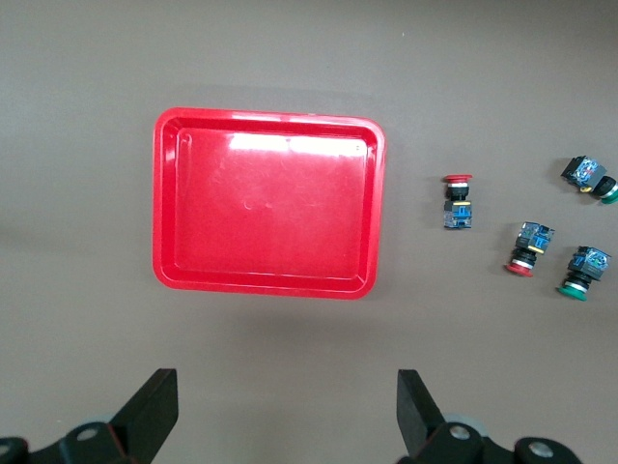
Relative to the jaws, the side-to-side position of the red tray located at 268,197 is 6 cm left.
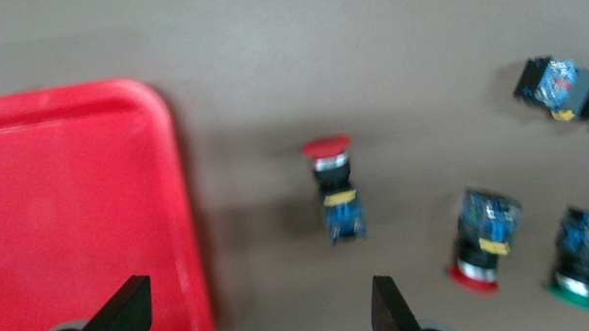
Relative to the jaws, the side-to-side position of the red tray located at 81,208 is 16 cm left.
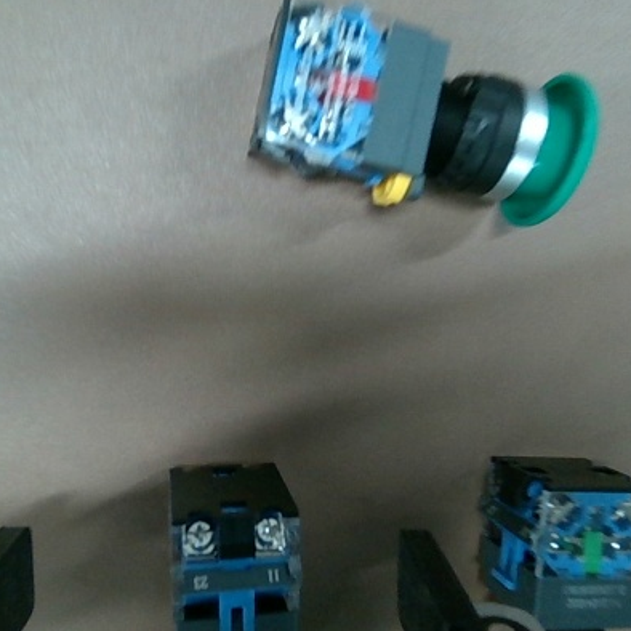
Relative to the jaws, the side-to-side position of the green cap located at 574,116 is 9 cm right.
